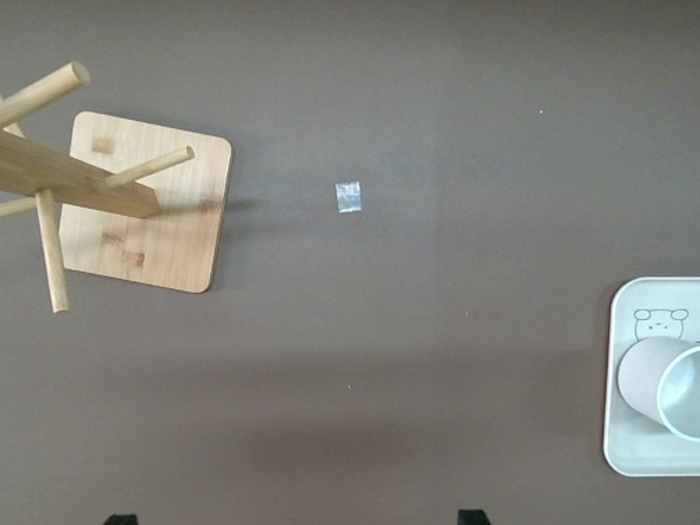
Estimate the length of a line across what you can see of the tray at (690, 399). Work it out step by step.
Physical size ≈ 21.9 cm
Endpoints: (690, 279), (690, 475)
Size in the image = 475 - 279 = 196 px
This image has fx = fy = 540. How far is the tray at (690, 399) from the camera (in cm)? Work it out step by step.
Distance from the camera = focal length · physical size / size in the image = 540 · 21.9 / 196 = 60.3 cm
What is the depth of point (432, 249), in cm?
56.6
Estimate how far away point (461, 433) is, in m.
0.589
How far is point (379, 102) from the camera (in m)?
0.548
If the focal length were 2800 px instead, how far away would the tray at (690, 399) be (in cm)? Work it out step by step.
Distance from the camera = focal length · physical size / size in the image = 2800 · 21.9 / 196 = 312.9 cm
